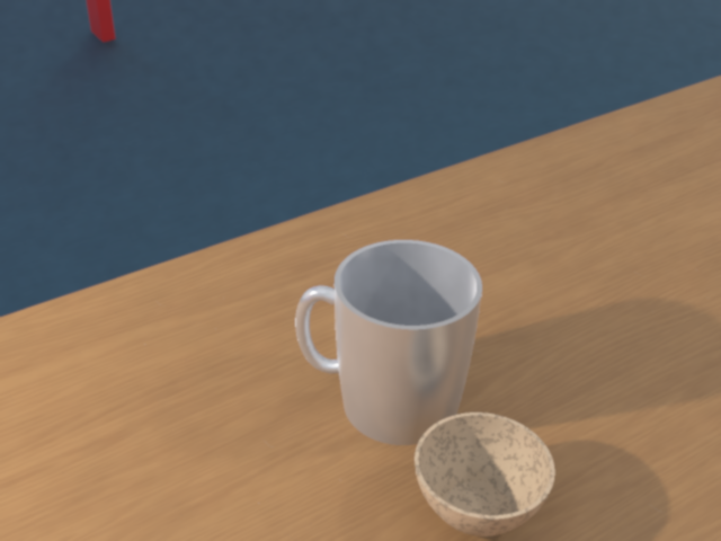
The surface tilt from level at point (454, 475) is 53°.
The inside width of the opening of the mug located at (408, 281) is 9 cm.
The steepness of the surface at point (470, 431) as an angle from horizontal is 72°.
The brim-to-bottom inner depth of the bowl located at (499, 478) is 4 cm.
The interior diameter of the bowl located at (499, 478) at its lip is 8 cm.
